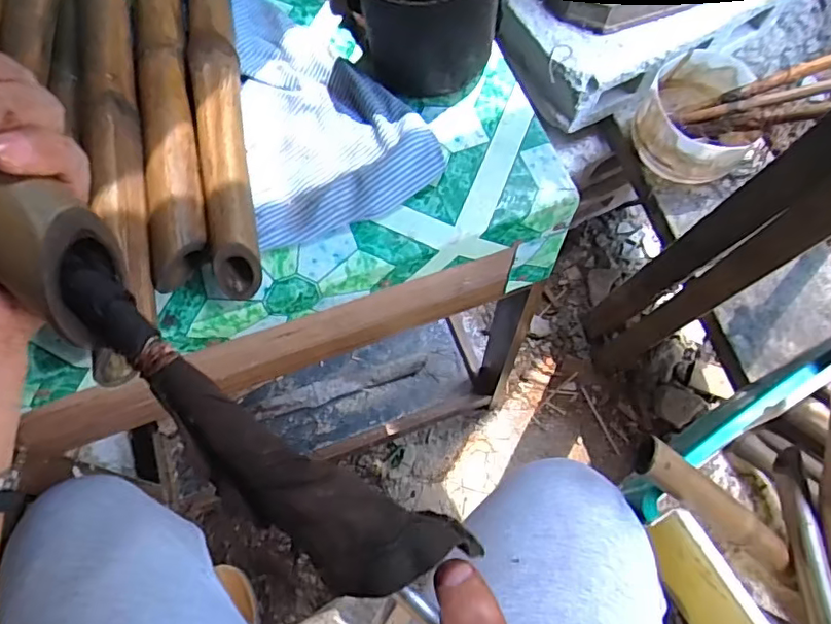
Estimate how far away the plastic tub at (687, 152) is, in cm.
80.4
